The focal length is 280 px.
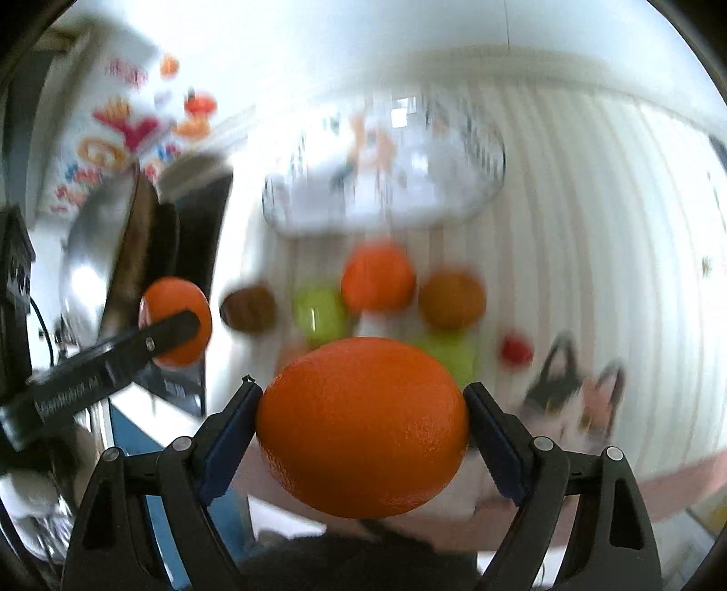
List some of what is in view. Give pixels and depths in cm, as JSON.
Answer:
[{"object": "tangerine", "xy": [378, 277], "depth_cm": 22.3}, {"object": "dark fruit", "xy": [247, 307], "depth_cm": 27.4}, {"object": "green apple", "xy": [320, 313], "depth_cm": 24.6}, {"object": "brown fruit", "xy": [451, 298], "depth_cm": 19.9}, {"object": "mat", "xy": [590, 227], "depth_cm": 19.2}, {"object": "red cherry tomato", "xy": [515, 350], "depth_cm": 21.1}]

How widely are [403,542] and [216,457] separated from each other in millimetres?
273

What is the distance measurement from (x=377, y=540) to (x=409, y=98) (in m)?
0.529

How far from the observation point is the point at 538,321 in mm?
208

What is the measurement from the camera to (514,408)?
0.207 metres

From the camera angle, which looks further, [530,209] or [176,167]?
[176,167]

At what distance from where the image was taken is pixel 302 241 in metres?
0.310

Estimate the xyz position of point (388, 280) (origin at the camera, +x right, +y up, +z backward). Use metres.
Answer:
(0.021, 0.023, -0.222)

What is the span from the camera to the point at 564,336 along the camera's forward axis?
0.646 ft

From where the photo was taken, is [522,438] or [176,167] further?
[176,167]

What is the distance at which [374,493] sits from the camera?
0.077 meters

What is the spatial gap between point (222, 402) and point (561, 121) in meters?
0.559

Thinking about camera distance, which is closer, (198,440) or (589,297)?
(198,440)

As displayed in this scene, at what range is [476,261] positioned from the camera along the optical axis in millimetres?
235

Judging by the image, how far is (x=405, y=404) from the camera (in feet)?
0.275

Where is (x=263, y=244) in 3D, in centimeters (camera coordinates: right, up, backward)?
(-12.4, 8.1, -33.5)

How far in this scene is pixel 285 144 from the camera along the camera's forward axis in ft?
1.144

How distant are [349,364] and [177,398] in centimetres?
43.6
